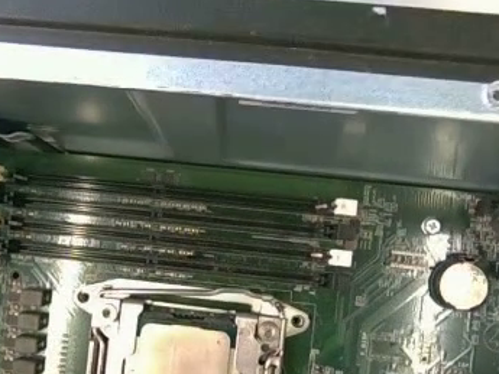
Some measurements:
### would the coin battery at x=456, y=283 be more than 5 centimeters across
Nope

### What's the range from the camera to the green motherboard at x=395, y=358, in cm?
Approx. 24.8 centimeters

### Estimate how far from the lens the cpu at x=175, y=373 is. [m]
Approx. 0.246 meters

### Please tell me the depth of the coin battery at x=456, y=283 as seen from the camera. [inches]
Approx. 9.5 inches

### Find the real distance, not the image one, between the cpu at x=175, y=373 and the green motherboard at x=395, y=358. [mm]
Approx. 95 millimeters

